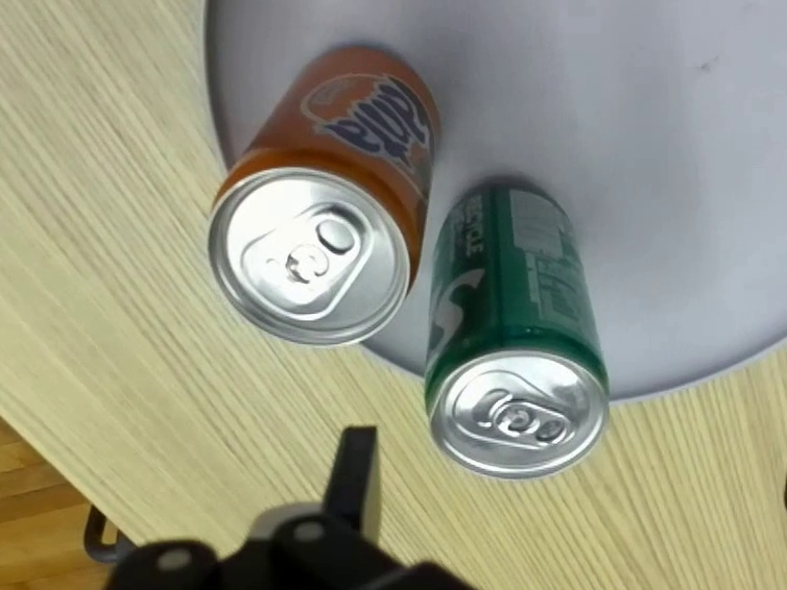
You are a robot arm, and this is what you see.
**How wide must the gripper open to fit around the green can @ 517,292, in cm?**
approx. 5.1 cm

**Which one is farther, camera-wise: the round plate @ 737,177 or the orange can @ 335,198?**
the round plate

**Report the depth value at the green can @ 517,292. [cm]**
approx. 23.1 cm

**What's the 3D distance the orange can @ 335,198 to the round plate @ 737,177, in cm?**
approx. 17.3 cm

